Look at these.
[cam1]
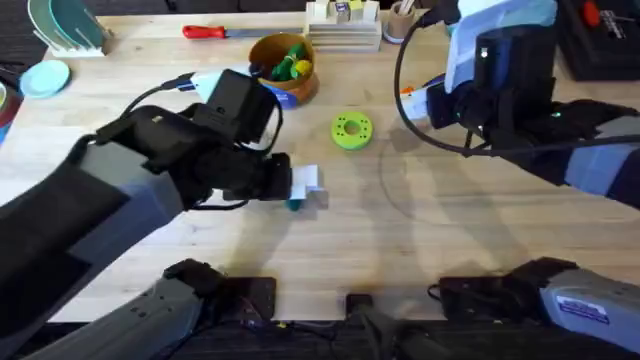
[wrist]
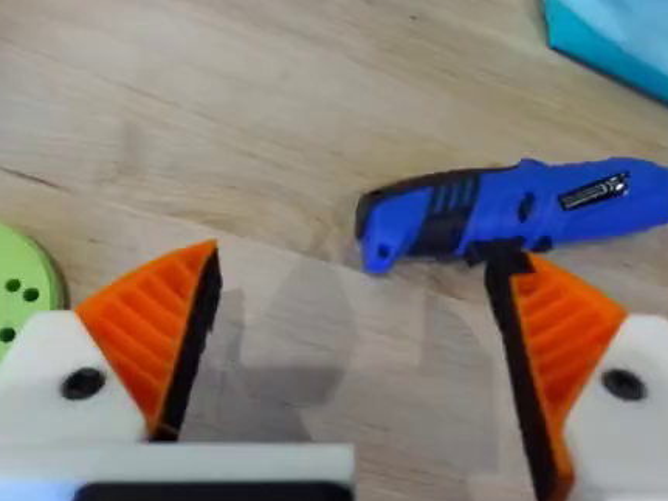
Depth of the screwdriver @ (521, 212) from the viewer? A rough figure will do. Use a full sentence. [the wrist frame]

The image puts the screwdriver @ (521, 212) at a depth of 29 cm.

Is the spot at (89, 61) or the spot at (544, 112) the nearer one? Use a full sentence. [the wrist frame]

From the camera's viewpoint, the closer of the spot at (89, 61) and the spot at (544, 112) is the spot at (89, 61).

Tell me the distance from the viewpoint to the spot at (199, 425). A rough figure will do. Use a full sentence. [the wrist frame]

From where the picture was taken, the spot at (199, 425) is about 27 cm away.

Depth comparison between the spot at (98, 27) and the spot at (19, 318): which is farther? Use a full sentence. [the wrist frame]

Comparing the spot at (98, 27) with the spot at (19, 318), the object at greater depth is the spot at (98, 27).

